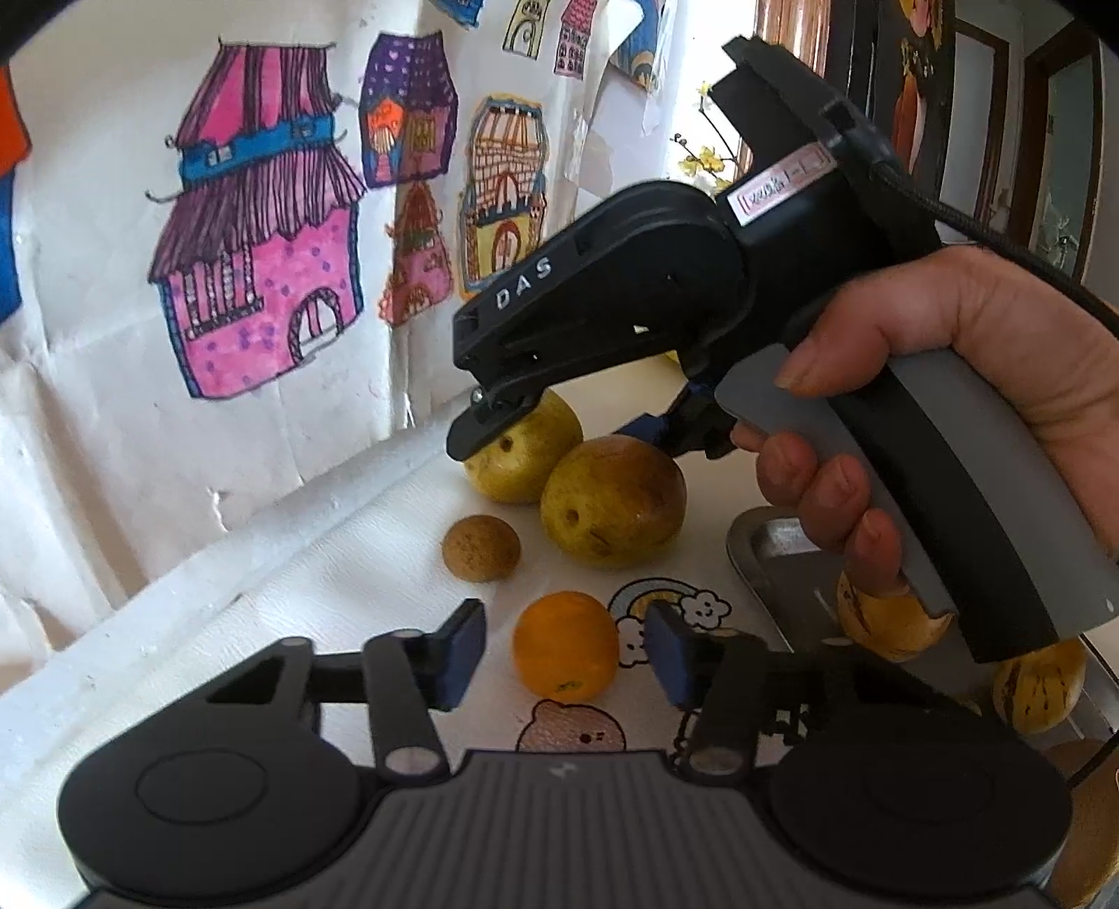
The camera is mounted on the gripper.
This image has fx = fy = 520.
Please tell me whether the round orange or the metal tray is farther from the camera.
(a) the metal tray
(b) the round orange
(a)
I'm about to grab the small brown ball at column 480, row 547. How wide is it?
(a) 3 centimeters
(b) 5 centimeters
(a)
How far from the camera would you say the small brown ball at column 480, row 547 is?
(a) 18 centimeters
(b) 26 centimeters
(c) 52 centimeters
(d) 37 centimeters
(a)
